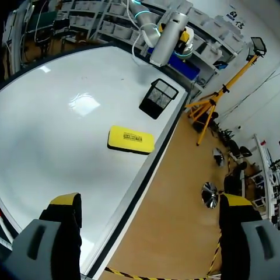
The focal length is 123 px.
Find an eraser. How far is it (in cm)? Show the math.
Position in the image: (130, 140)
Edge pixels: (108, 136), (154, 144)
Apparent span = √((154 − 108)² + (144 − 136)²) = 47 px
Physical span ≈ 10.9 cm
Distance = focal length × physical span / apparent span = 123 × 10.9 / 47 = 28.5 cm
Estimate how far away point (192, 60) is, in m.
1.772
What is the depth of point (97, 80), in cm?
36.9
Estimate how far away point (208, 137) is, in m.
2.109
